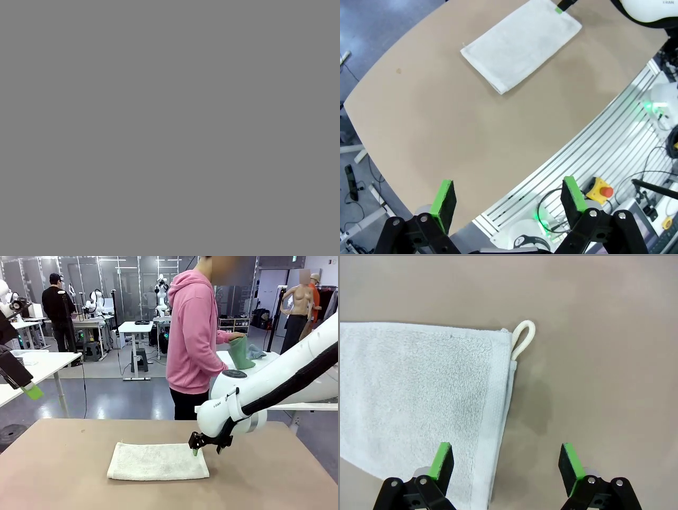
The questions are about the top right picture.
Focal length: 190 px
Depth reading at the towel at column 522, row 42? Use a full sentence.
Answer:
The camera depth at the towel at column 522, row 42 is 52.4 centimetres.
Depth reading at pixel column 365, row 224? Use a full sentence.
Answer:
The camera depth at pixel column 365, row 224 is 99.0 centimetres.
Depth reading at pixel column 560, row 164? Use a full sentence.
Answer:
The camera depth at pixel column 560, row 164 is 66.7 centimetres.
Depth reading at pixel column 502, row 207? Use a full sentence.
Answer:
The camera depth at pixel column 502, row 207 is 66.2 centimetres.
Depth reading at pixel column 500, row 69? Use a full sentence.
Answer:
The camera depth at pixel column 500, row 69 is 52.3 centimetres.
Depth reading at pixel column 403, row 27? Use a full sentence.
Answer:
The camera depth at pixel column 403, row 27 is 137.5 centimetres.
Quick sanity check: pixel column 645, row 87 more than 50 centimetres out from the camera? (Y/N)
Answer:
Y
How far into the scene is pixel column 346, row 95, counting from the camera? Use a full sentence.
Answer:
Pixel column 346, row 95 appears at a camera distance of 136.6 centimetres.
